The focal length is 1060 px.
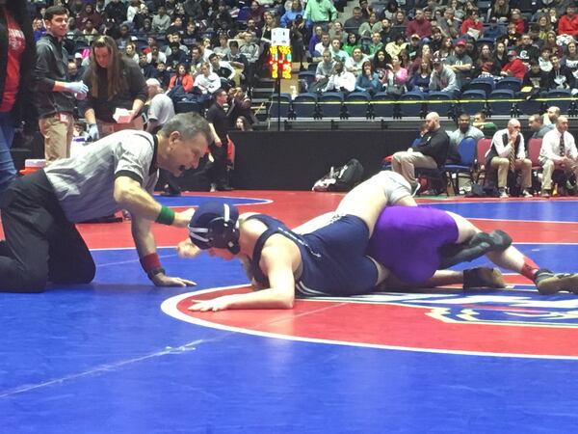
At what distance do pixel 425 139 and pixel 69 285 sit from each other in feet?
33.1

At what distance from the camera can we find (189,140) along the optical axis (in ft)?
16.6

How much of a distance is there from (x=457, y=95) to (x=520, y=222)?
27.0 feet

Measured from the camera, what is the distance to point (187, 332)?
4.11 meters

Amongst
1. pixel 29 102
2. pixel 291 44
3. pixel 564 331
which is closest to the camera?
pixel 564 331

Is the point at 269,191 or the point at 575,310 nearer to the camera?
the point at 575,310

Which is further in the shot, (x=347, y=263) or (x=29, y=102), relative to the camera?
(x=29, y=102)

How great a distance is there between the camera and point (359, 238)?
490 cm

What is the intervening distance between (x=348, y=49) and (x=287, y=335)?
16.9 meters

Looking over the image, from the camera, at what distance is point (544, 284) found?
5.07 m

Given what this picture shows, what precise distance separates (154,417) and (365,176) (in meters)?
14.0

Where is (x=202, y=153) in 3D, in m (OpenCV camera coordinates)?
(-0.42, -0.31, 5.16)

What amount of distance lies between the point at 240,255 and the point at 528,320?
1.30 m

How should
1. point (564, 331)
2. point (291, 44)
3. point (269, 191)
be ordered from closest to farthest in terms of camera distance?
point (564, 331) → point (269, 191) → point (291, 44)

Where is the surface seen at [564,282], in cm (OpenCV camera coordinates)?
(132, 31, 507)

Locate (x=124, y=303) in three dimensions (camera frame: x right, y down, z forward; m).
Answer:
(-0.76, 0.40, 4.93)

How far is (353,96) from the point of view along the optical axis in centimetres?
1841

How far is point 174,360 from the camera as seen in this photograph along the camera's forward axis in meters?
3.57

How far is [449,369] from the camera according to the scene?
3.40 meters

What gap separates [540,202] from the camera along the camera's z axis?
43.7 feet

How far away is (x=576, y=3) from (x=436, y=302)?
55.8 feet

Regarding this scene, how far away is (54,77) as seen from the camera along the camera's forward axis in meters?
8.57

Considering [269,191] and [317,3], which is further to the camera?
[317,3]
